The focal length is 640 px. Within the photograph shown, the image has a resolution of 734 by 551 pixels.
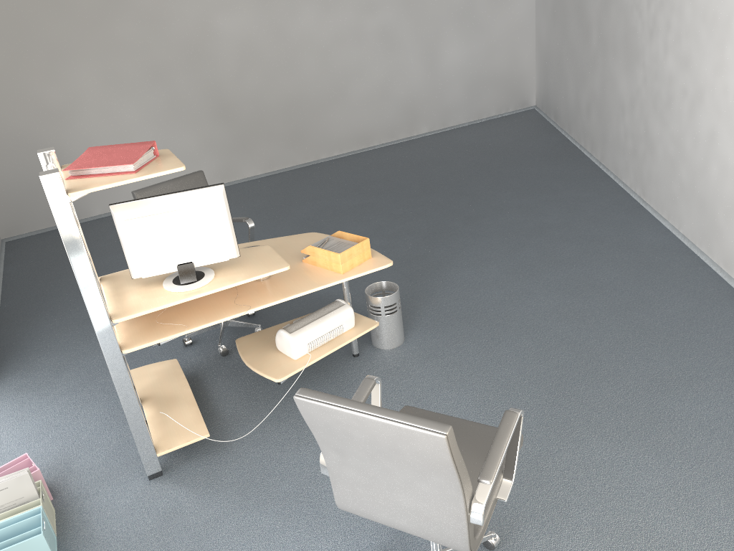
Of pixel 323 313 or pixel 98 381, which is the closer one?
pixel 323 313

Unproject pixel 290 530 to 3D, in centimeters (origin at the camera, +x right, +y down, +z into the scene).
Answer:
(-33, 110, 275)

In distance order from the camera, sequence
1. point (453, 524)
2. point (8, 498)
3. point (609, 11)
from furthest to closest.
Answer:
point (609, 11) > point (8, 498) > point (453, 524)

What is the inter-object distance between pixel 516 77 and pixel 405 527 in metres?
7.86

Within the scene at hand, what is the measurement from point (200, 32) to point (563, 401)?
18.1ft

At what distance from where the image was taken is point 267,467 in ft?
10.2

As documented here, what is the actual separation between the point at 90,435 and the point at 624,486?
2747 millimetres

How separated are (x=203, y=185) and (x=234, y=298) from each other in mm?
1324

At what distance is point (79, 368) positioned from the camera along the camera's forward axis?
4.17 m

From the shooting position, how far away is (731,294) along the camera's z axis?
402 centimetres

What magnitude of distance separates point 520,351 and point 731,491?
4.34 ft

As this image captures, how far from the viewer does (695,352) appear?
139 inches

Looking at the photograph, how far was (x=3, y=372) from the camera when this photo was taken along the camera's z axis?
4235 millimetres

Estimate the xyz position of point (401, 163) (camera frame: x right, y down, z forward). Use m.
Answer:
(0.40, -1.31, 7.44)

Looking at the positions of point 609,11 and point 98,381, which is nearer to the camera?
point 98,381

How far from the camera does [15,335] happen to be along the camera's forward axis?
4.70 meters

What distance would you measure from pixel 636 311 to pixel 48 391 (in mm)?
3706

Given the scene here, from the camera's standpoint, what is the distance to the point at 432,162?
7312 millimetres

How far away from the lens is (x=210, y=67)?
6.94 metres

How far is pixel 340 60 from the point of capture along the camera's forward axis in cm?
757

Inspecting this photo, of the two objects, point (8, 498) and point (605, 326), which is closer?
point (8, 498)

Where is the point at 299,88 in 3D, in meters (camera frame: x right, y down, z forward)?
(-0.79, -2.19, 7.47)

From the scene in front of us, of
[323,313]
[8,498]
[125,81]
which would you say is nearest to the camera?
[8,498]
